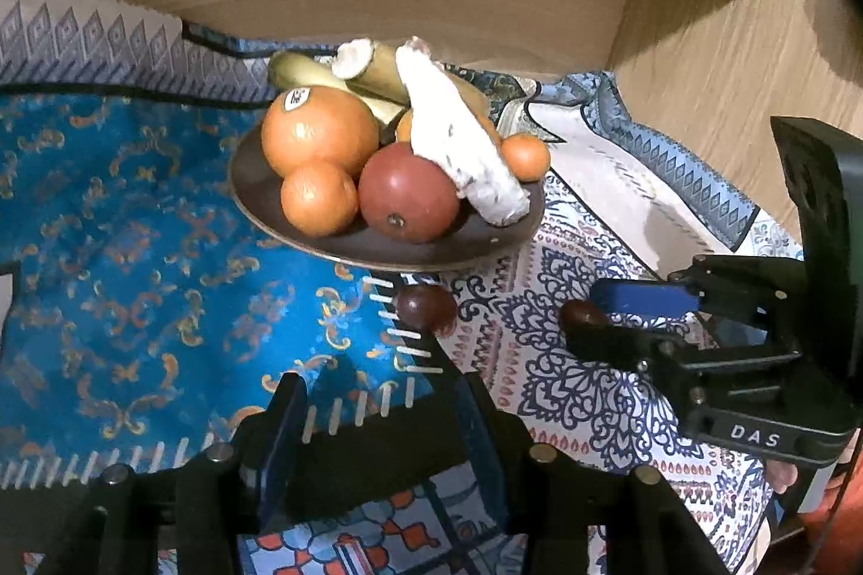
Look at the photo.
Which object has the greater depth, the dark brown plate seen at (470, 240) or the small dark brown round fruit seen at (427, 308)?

The more distant is the dark brown plate.

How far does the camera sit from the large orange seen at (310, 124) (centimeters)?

Its depth is about 16.6 cm.

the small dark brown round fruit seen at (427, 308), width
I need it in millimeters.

I'd put it at 20 mm.

